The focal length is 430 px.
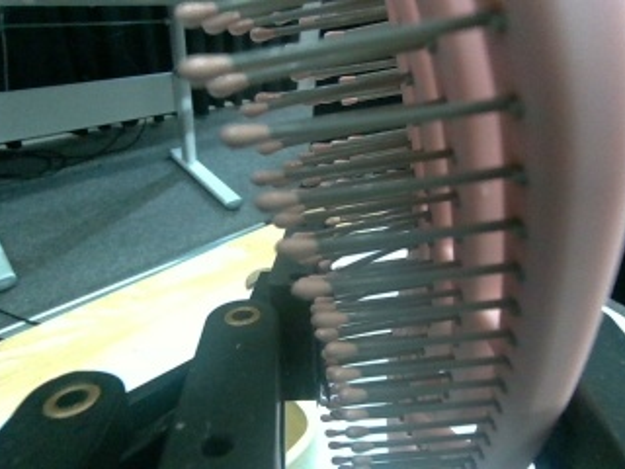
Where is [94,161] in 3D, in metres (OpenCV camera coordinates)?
(-0.907, -0.307, 1.847)

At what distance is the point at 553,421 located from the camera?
2.51 inches

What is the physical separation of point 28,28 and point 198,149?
738 mm

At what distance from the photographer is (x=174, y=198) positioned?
1.663 metres

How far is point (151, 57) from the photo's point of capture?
69.06 inches

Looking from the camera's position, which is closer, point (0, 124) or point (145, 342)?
point (145, 342)

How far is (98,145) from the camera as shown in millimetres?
1948

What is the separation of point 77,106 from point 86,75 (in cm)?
20.7

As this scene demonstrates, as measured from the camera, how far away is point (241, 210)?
1.641 meters

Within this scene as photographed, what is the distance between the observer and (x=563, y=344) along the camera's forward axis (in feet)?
0.179

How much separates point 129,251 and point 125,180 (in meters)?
0.446

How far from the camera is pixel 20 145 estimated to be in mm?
1877

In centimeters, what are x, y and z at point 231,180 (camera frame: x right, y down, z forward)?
(-33.3, -22.4, 179.9)

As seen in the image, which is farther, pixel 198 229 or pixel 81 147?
pixel 81 147

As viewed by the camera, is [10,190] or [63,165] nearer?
[10,190]

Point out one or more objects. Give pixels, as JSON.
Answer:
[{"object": "brush", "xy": [557, 196]}]

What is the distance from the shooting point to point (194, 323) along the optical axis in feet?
1.307

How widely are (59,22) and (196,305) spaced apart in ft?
4.928
